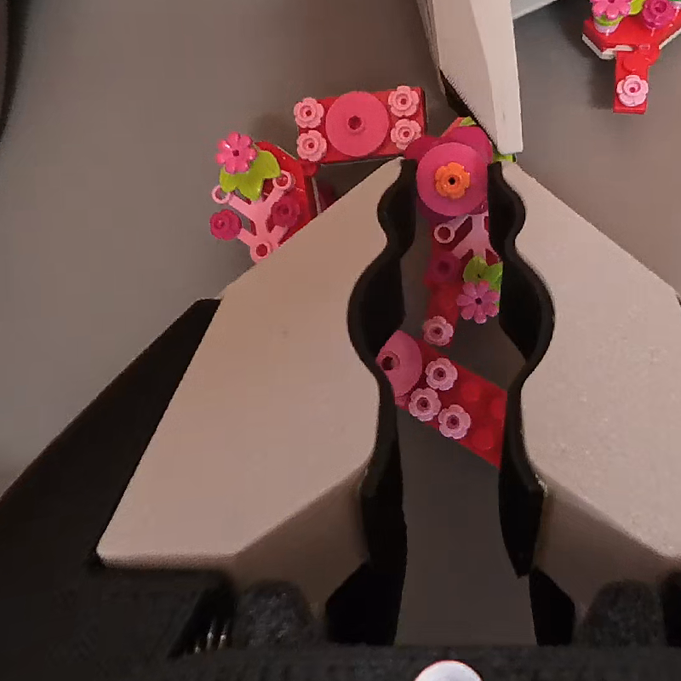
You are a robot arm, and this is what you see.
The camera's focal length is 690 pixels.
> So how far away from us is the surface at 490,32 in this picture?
13.6cm
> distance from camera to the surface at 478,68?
14.1cm
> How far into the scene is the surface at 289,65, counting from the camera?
21.4cm
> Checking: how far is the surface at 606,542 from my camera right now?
6.7cm
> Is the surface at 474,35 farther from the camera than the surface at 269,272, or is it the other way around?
the surface at 474,35
